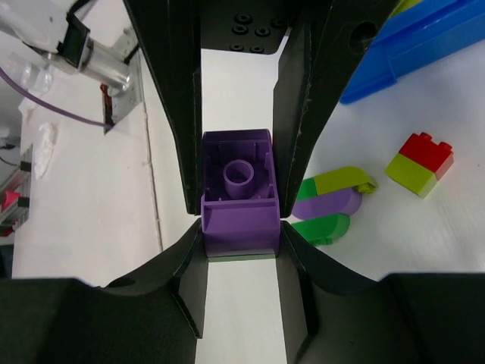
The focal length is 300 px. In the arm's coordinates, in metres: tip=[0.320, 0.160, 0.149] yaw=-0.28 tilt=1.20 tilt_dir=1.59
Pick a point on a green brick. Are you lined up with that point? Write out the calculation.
Green brick: pixel (320, 230)
Spot straight below the gripper: (348, 242)
Error right in the image ≈ -0.015 m
Error up in the image ≈ 0.010 m
Image right, in the arm's axes = (cos(yaw), sin(yaw)) = (cos(-0.28), sin(-0.28)) = (0.961, -0.276)
Image up, in the arm's axes = (-sin(yaw), cos(yaw)) = (0.276, 0.961)
Move = error right * image right + error up * image up = -0.015 * (0.961, -0.276) + 0.010 * (0.276, 0.961) = (-0.012, 0.014) m
Target = tip + move = (0.320, 0.160) + (-0.012, 0.014) = (0.308, 0.174) m
Length of the move = sqrt((-0.012)^2 + 0.014^2) = 0.018 m
Lined up (within 0.02 m)? 0.018 < 0.02, so yes
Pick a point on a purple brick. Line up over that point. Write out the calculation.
Purple brick: pixel (239, 202)
Spot straight below the gripper: (348, 242)
Error right in the image ≈ 0.016 m, after correcting for the viewing angle (in raw pixels, the point is left of the landing spot)
Error up in the image ≈ 0.008 m
Image right, in the arm's axes = (cos(yaw), sin(yaw)) = (cos(-0.28), sin(-0.28)) = (0.961, -0.276)
Image up, in the arm's axes = (-sin(yaw), cos(yaw)) = (0.276, 0.961)
Move = error right * image right + error up * image up = 0.016 * (0.961, -0.276) + 0.008 * (0.276, 0.961) = (0.018, 0.003) m
Target = tip + move = (0.320, 0.160) + (0.018, 0.003) = (0.338, 0.163) m
Length of the move = sqrt(0.018^2 + 0.003^2) = 0.018 m
Lined up before moving (within 0.02 m)? 0.018 < 0.02, so yes
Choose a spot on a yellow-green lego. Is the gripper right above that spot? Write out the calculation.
Yellow-green lego: pixel (403, 170)
Spot straight below the gripper: (348, 242)
Error right in the image ≈ 0.058 m
Error up in the image ≈ 0.053 m
Image right, in the arm's axes = (cos(yaw), sin(yaw)) = (cos(-0.28), sin(-0.28)) = (0.961, -0.276)
Image up, in the arm's axes = (-sin(yaw), cos(yaw)) = (0.276, 0.961)
Move = error right * image right + error up * image up = 0.058 * (0.961, -0.276) + 0.053 * (0.276, 0.961) = (0.070, 0.035) m
Target = tip + move = (0.320, 0.160) + (0.070, 0.035) = (0.390, 0.195) m
Length of the move = sqrt(0.070^2 + 0.035^2) = 0.078 m
Lined up (within 0.02 m)? 0.078 >= 0.02, so no
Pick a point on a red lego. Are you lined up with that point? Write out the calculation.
Red lego: pixel (435, 157)
Spot straight below the gripper: (348, 242)
Error right in the image ≈ 0.081 m
Error up in the image ≈ 0.060 m
Image right, in the arm's axes = (cos(yaw), sin(yaw)) = (cos(-0.28), sin(-0.28)) = (0.961, -0.276)
Image up, in the arm's axes = (-sin(yaw), cos(yaw)) = (0.276, 0.961)
Move = error right * image right + error up * image up = 0.081 * (0.961, -0.276) + 0.060 * (0.276, 0.961) = (0.094, 0.035) m
Target = tip + move = (0.320, 0.160) + (0.094, 0.035) = (0.414, 0.195) m
Length of the move = sqrt(0.094^2 + 0.035^2) = 0.100 m
Lined up (within 0.02 m)? 0.100 >= 0.02, so no
